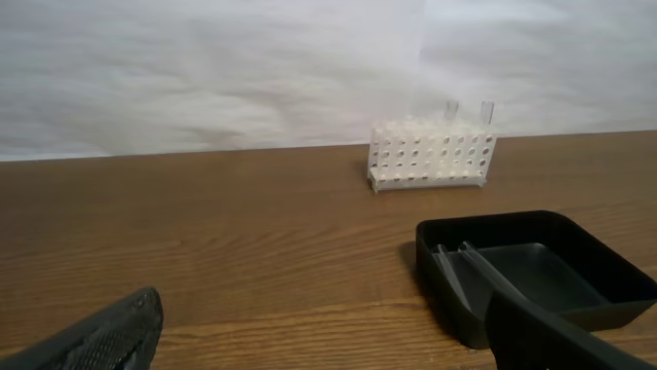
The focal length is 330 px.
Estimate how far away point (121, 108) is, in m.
0.558
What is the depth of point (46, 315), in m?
0.299
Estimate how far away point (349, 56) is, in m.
0.571
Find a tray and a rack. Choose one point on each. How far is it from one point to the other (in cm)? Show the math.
Tray: at (524, 268), depth ~ 35.8 cm
Rack: at (431, 159), depth ~ 48.3 cm
Gap across the image ~ 14.1 cm
Depth gap = 48.3 - 35.8 = 12.5 cm
Total distance = sqrt(gap across the image**2 + depth gap**2) = sqrt(14.1**2 + 12.5**2) = 18.8 cm
